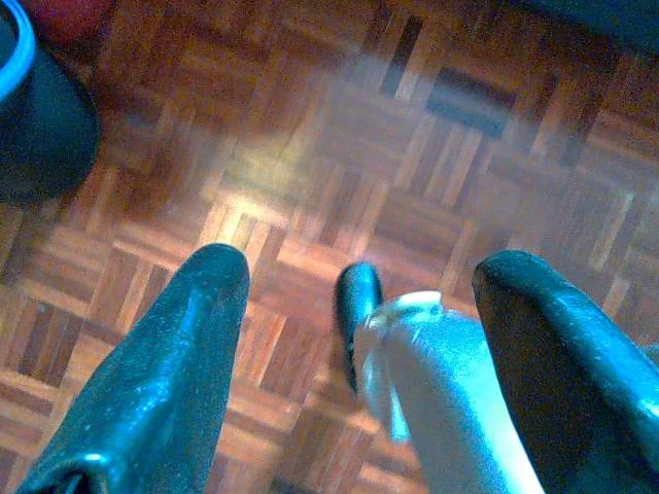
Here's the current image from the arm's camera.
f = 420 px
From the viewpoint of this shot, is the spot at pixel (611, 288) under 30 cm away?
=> No
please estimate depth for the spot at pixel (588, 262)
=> It's 67.3 cm away.
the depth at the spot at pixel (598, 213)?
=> Approximately 67.2 cm.
